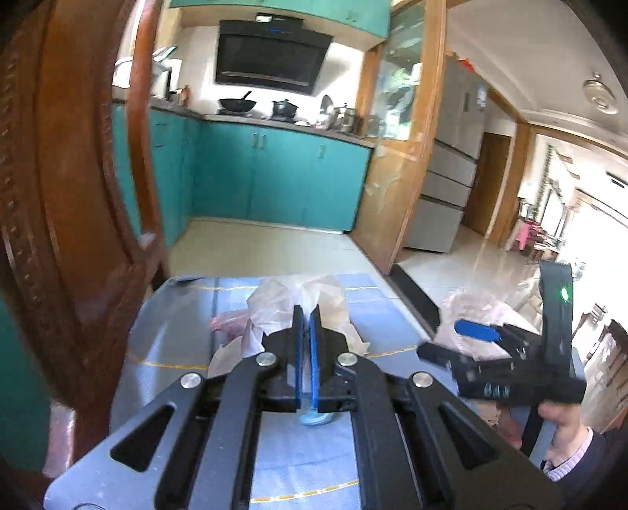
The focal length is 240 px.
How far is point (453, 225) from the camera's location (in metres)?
1.94

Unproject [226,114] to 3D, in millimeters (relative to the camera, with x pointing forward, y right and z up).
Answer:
(1519, -583, 1031)

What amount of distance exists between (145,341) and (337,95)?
2330mm

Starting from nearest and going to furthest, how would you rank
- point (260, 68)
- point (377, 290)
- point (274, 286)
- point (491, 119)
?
point (274, 286) → point (377, 290) → point (260, 68) → point (491, 119)

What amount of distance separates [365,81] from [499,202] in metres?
3.28

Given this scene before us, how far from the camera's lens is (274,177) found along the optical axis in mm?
1647

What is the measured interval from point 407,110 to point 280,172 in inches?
38.62

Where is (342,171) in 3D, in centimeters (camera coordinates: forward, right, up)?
(172.3, 28.1, 60.7)

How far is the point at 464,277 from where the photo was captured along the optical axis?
5.615 feet

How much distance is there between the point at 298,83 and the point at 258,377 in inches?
87.17

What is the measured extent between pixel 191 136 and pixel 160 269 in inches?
49.33

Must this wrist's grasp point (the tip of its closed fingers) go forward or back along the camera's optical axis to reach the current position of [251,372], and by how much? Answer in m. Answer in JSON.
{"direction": "back", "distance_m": 0.060}

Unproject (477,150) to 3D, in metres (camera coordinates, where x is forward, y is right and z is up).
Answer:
(1.632, 1.571, 0.930)

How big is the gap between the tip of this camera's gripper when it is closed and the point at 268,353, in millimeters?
50

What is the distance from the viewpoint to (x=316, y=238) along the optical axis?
1.78m

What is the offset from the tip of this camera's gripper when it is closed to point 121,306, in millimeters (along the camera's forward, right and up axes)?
(40, -169, -15)

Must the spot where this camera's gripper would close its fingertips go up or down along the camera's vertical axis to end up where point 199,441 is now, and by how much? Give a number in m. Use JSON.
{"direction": "down", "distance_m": 0.022}

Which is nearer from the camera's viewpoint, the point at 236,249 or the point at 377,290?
the point at 377,290

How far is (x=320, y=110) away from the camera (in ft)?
5.64

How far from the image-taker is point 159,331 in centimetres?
26.1

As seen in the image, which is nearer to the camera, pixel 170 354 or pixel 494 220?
pixel 170 354

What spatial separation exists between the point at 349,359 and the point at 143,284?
247mm

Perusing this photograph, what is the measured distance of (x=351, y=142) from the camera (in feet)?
5.35

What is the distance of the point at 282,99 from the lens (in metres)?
1.77

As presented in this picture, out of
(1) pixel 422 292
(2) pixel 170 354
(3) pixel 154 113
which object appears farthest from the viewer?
(1) pixel 422 292

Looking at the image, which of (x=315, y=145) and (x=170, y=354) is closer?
(x=170, y=354)

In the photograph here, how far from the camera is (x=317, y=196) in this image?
69.86 inches
